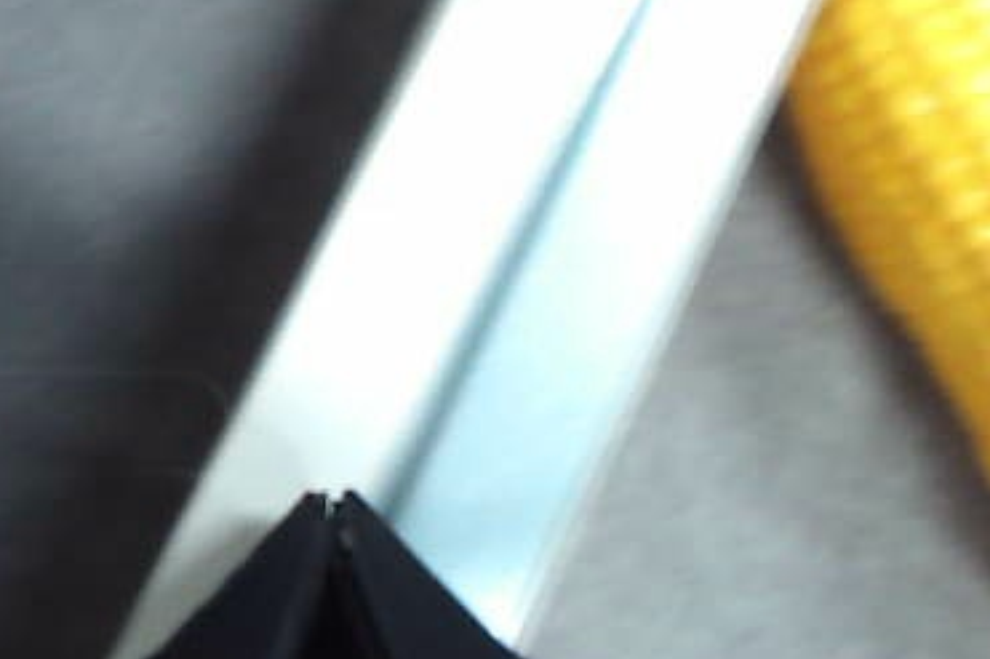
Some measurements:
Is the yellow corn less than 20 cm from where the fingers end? yes
